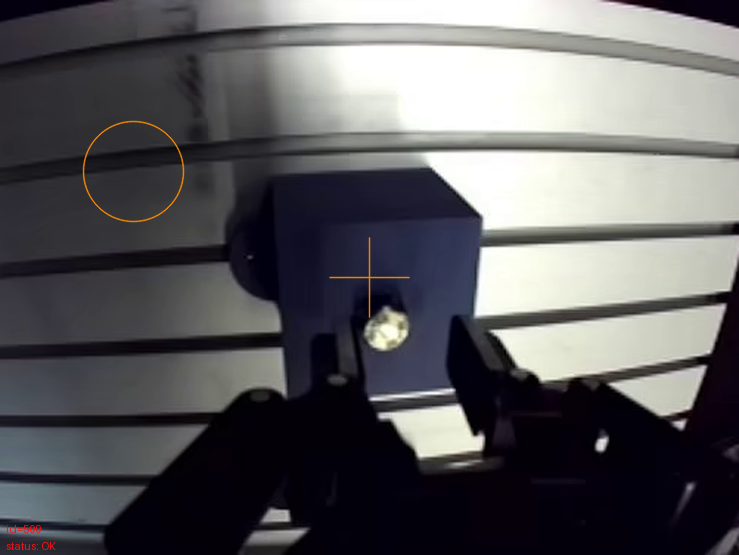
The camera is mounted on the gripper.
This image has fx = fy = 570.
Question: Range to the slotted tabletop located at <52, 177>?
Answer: 23.2 centimeters

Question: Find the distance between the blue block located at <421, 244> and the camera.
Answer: 20.2 centimeters

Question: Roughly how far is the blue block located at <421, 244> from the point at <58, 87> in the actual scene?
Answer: 17.3 centimeters

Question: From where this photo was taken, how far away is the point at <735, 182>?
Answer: 29.5 centimeters

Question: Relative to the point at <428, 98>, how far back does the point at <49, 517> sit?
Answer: 7.4 centimeters

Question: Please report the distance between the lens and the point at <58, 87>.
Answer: 21.5 centimeters

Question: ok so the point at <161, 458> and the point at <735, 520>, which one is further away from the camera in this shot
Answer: the point at <161, 458>

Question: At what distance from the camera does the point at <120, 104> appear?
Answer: 22.4 centimeters

